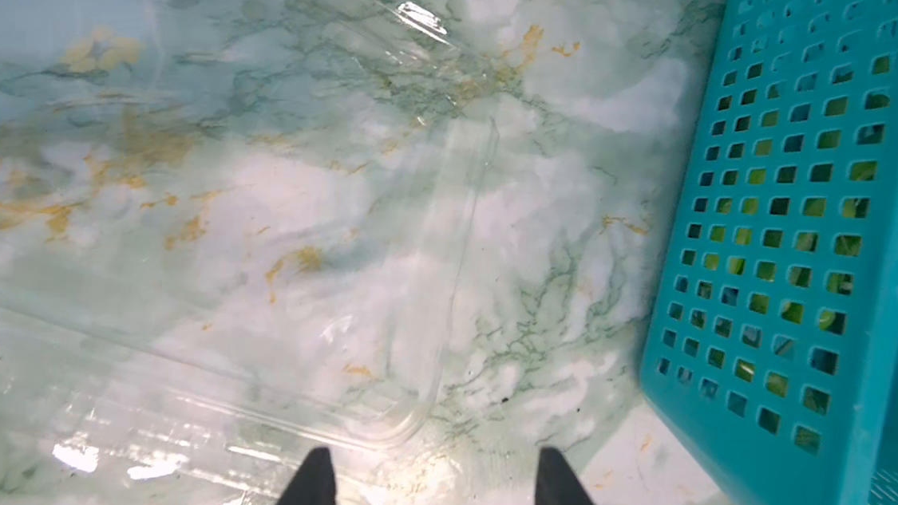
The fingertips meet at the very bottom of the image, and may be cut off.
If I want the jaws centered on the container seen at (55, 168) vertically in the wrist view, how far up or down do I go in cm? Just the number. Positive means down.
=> -2.0
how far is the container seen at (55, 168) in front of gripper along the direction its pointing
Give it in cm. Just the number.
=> 7.6
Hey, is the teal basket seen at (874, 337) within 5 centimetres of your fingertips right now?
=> Nope
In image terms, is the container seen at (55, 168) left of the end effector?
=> Yep
